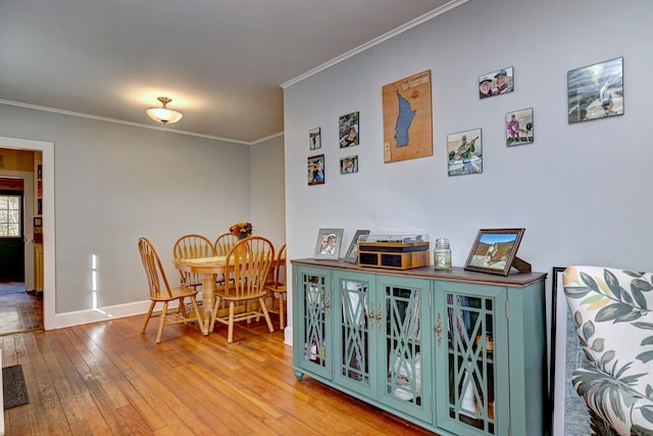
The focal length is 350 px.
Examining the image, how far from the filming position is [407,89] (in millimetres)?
2373

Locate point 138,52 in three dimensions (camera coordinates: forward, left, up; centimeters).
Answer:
(271, 144, 126)

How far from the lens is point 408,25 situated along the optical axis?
92.7 inches

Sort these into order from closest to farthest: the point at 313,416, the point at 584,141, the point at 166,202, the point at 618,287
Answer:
the point at 618,287, the point at 584,141, the point at 313,416, the point at 166,202

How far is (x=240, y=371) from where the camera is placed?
269 cm

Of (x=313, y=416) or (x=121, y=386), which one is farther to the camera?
(x=121, y=386)

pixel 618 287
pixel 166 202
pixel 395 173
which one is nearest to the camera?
pixel 618 287

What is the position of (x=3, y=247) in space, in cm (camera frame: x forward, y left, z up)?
(800, 728, -67)

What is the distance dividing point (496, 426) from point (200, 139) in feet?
16.3

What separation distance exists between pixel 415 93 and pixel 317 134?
98 centimetres

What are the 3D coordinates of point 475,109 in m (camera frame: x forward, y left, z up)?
(2.04, -0.86, 0.62)

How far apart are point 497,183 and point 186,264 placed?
117 inches

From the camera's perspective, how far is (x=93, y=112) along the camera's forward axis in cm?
414

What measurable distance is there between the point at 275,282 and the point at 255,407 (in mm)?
1906

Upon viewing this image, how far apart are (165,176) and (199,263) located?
189cm

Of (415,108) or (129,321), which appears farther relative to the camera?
(129,321)

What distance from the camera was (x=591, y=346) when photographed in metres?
1.25

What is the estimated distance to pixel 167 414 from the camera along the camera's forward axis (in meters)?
2.10

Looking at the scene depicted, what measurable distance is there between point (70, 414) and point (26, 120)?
3299mm

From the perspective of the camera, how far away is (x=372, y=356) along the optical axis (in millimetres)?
2039

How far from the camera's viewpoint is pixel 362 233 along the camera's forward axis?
102 inches

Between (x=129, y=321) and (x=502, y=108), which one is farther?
(x=129, y=321)

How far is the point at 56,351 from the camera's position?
10.5 ft
